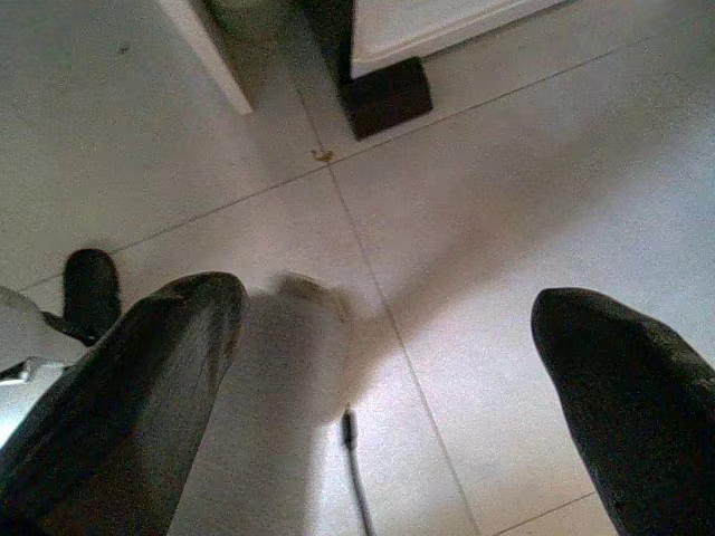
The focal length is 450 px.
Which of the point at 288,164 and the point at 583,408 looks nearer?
the point at 583,408

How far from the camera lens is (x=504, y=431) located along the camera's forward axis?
62.1cm

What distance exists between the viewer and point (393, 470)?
2.029 ft

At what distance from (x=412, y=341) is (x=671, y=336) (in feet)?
1.82

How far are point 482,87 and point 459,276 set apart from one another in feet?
0.84

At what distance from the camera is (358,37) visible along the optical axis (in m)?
0.46

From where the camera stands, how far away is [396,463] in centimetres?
61.8

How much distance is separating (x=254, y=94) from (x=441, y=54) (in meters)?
0.25

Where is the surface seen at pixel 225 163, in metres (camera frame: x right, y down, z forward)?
(-0.175, -0.131, 0.597)

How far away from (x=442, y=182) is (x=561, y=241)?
0.18 m

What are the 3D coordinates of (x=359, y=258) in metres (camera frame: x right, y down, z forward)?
(0.002, -0.006, 0.609)

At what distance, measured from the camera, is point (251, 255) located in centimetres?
60.4

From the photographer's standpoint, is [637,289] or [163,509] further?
[637,289]

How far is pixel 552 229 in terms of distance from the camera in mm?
620

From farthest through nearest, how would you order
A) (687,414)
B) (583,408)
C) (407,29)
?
(407,29), (583,408), (687,414)

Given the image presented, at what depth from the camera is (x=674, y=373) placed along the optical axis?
63 mm

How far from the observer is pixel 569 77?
2.031ft

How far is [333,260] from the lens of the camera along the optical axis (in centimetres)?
60.7

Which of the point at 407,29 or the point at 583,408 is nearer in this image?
the point at 583,408

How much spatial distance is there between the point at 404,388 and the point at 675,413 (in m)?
0.58

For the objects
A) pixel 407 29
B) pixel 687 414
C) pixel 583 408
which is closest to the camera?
pixel 687 414

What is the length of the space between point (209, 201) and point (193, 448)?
0.56 metres

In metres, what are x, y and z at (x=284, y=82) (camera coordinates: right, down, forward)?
(-0.096, -0.235, 0.589)
